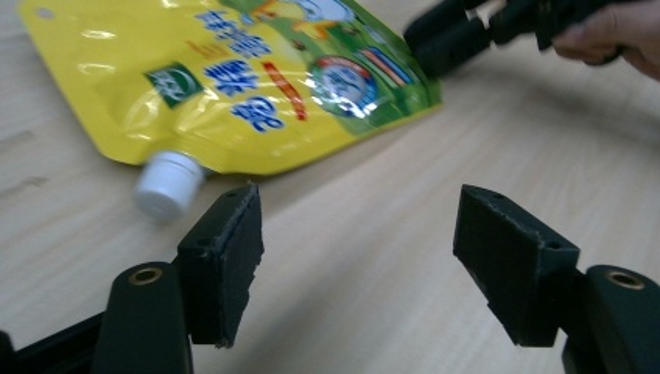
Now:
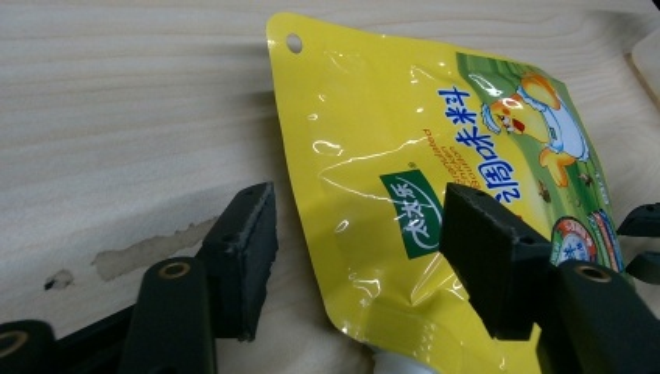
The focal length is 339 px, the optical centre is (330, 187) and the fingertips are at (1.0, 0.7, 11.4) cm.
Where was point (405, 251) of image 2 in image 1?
[164, 106]
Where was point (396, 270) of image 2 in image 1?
[159, 119]
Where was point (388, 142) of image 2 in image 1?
[151, 55]
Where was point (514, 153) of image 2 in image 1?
[266, 30]
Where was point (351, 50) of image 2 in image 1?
[100, 8]
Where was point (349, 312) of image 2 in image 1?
[122, 148]
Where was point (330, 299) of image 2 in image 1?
[104, 143]
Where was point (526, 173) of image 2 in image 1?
[278, 38]
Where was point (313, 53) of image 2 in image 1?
[64, 15]
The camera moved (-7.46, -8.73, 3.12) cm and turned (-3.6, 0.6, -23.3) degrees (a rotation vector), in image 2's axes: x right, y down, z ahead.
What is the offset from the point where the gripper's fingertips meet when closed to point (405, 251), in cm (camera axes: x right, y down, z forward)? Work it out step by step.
In image 1: (164, 106)
Lens distortion: small
Without the rotation = (164, 106) rotated by (3.6, -0.6, 23.3) degrees = (207, 21)
Parallax in y = 21 - 251 = -230 px
Pixels from centre = 21 - 187 = -166 px
Depth = (focal length × move down - pixels from centre × move ahead) / parallax = (339 × (-8.73) - (-166) × 3.12) / (-230) = (-2959.47 - (-517.92)) / (-230) = -2441.55 / (-230) = 10.6 cm
Right of the camera = (x - centre x) × depth / focal length = (405 - 330) × 10.6 / 339 = 2.3 cm
Down from the camera = (y - centre y) × depth / focal length = (251 - 187) × 10.6 / 339 = 2.0 cm
From the fingertips = (right, down, depth) - fingertips = (2.3, 2.0, 10.6) - (1.0, 0.7, 11.4) = (1.3, 1.3, -0.8) cm
Between the fingers? yes
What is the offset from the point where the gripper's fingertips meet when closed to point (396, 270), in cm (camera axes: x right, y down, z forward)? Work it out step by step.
In image 1: (159, 119)
Lens distortion: small
Without the rotation = (159, 119) rotated by (3.6, -0.6, 23.3) degrees = (197, 32)
Parallax in y = 32 - 270 = -238 px
Pixels from centre = 32 - 187 = -155 px
Depth = (focal length × move down - pixels from centre × move ahead) / parallax = (339 × (-8.73) - (-155) × 3.12) / (-238) = (-2959.47 - (-483.6)) / (-238) = -2475.87 / (-238) = 10.4 cm
Right of the camera = (x - centre x) × depth / focal length = (396 - 330) × 10.4 / 339 = 2.0 cm
Down from the camera = (y - centre y) × depth / focal length = (270 - 187) × 10.4 / 339 = 2.5 cm
From the fingertips = (right, down, depth) - fingertips = (2.0, 2.5, 10.4) - (1.0, 0.7, 11.4) = (1.0, 1.8, -1.0) cm
Between the fingers? maybe
